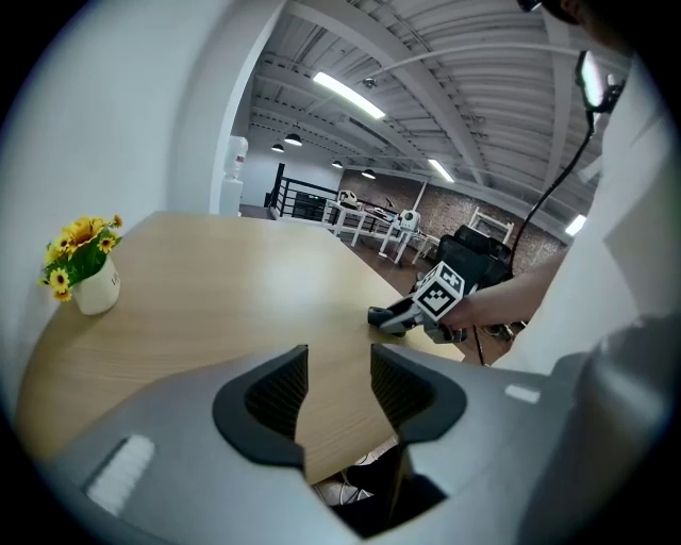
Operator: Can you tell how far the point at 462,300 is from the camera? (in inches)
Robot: About 8.6 in
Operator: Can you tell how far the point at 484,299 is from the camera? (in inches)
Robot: About 7.8 in
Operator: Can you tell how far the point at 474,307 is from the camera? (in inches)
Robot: About 8.0 in
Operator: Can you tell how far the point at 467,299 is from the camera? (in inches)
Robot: About 8.4 in
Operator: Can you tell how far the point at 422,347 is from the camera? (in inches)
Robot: About 11.7 in
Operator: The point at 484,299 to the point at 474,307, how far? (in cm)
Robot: About 2.2 cm
